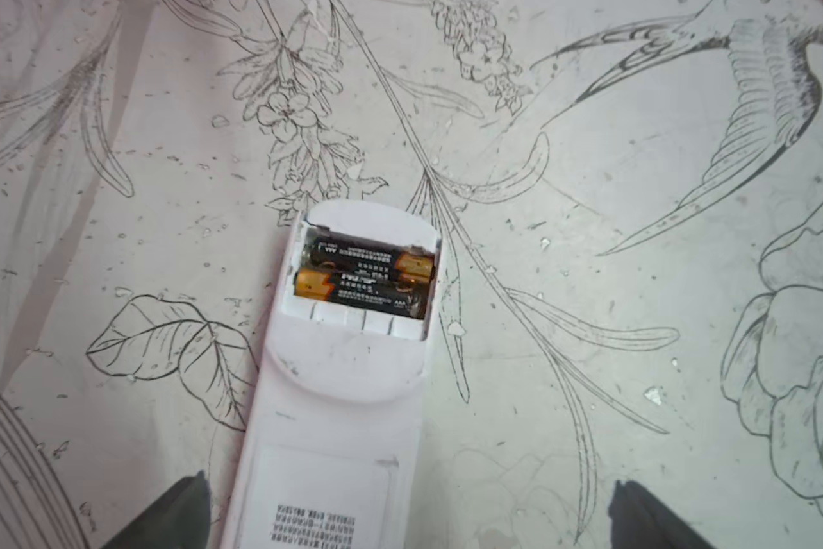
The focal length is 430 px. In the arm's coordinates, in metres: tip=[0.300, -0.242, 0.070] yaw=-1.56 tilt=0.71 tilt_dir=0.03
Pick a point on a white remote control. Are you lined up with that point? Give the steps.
White remote control: pixel (329, 418)
Spot straight below the gripper: (406, 469)
Offset right in the picture ≈ -0.024 m
Offset up in the picture ≈ 0.014 m
Picture right, in the arm's axes = (cos(yaw), sin(yaw)) = (cos(-1.56), sin(-1.56)) = (0.011, -1.000)
Picture up, in the arm's axes = (-sin(yaw), cos(yaw)) = (1.000, 0.011)
Move = offset right × picture right + offset up × picture up = -0.024 × (0.011, -1.000) + 0.014 × (1.000, 0.011) = (0.014, 0.024) m
Goal = tip + move = (0.300, -0.242) + (0.014, 0.024) = (0.314, -0.218) m
Length of the move = √(0.014² + 0.024²) = 0.028 m
Lined up (within 0.02 m)? 0.028 ≥ 0.02, so no
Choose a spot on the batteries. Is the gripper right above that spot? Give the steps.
Batteries: pixel (366, 278)
Spot straight below the gripper: (406, 469)
Offset right in the picture ≈ -0.013 m
Offset up in the picture ≈ 0.057 m
Picture right, in the arm's axes = (cos(yaw), sin(yaw)) = (cos(-1.56), sin(-1.56)) = (0.011, -1.000)
Picture up, in the arm's axes = (-sin(yaw), cos(yaw)) = (1.000, 0.011)
Move = offset right × picture right + offset up × picture up = -0.013 × (0.011, -1.000) + 0.057 × (1.000, 0.011) = (0.057, 0.014) m
Goal = tip + move = (0.300, -0.242) + (0.057, 0.014) = (0.357, -0.228) m
Length of the move = √(0.057² + 0.014²) = 0.059 m
Lined up (within 0.02 m)? 0.059 ≥ 0.02, so no
